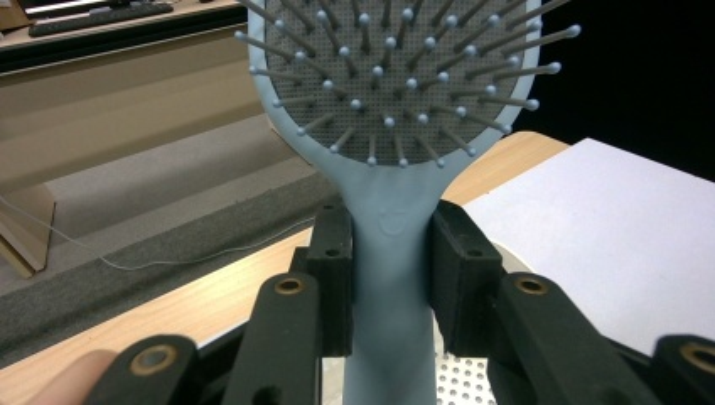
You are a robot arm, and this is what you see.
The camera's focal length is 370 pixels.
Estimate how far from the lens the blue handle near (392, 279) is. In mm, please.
~94 millimeters.
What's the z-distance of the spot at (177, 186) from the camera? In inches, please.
~72.1 inches.
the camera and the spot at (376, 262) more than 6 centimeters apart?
Yes.
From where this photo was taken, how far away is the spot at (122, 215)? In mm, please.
~1680 millimeters.
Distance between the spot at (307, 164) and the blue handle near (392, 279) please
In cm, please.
~183.6 centimeters.
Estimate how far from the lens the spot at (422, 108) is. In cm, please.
~8.4 centimeters.
